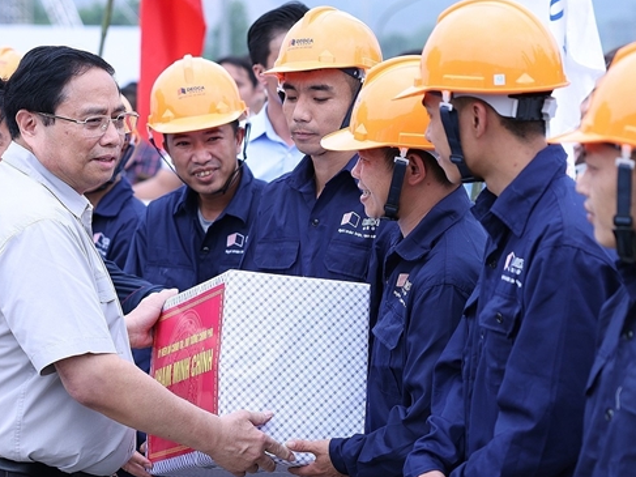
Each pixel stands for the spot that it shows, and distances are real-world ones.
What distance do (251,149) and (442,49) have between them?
12.7 ft

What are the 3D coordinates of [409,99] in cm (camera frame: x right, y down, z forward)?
(33, -50, 399)

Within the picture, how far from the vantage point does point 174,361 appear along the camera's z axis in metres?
4.26

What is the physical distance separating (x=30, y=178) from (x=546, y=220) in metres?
1.73

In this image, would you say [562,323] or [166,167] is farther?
[166,167]

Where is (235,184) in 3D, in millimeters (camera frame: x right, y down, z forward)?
(-419, -272, 5586)

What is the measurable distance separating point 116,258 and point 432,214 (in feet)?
8.60

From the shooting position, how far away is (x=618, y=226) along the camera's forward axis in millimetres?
2679

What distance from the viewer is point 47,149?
12.4 ft

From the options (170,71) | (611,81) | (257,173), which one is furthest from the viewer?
(257,173)

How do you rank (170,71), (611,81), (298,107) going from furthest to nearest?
(170,71) → (298,107) → (611,81)

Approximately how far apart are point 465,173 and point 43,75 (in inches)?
58.7

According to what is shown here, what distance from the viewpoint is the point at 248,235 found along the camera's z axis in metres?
5.05

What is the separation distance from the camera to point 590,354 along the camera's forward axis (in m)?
3.04

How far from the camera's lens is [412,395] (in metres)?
3.74

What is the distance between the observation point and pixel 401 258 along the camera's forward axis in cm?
391

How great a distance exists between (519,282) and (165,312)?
1.78 metres

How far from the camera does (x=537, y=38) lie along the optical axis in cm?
336

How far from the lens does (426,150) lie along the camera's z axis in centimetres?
393

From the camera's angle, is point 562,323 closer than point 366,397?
Yes

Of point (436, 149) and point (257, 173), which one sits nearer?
point (436, 149)

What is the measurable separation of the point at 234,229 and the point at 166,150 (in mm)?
622

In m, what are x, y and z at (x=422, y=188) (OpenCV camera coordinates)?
(0.38, -0.18, 3.96)
